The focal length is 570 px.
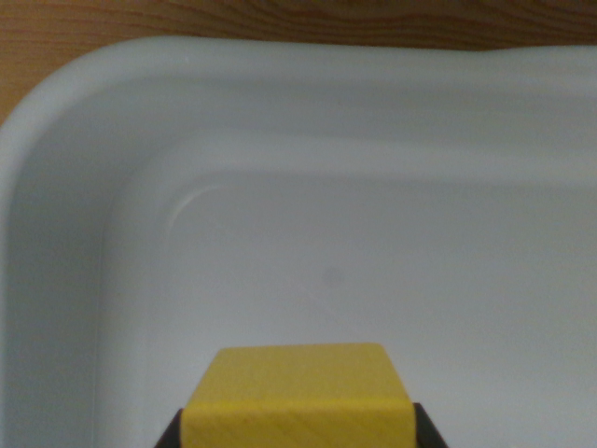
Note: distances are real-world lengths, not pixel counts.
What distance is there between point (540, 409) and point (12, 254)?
33.0 centimetres

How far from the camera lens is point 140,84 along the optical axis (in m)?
0.272

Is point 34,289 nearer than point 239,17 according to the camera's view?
Yes

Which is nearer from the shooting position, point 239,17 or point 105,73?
point 105,73

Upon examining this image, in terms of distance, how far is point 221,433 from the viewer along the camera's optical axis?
109 millimetres

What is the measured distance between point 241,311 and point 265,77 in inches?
6.61

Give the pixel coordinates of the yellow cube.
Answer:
[298, 397]

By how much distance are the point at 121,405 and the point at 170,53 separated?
0.236 metres

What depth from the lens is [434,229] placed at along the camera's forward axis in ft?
1.215

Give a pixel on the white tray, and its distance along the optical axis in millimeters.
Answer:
[56, 103], 264 millimeters

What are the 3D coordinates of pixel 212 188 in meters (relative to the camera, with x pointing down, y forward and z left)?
(-0.027, 0.370, 0.059)

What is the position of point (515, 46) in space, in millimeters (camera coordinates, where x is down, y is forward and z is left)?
(-120, 375, -139)

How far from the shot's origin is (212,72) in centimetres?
26.3

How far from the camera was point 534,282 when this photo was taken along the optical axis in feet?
1.219

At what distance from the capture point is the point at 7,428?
0.292 m

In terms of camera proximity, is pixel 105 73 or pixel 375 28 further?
pixel 375 28

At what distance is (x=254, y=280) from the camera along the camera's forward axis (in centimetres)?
37.4

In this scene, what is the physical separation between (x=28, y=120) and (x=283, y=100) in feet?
0.395

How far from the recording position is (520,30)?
37.2 centimetres
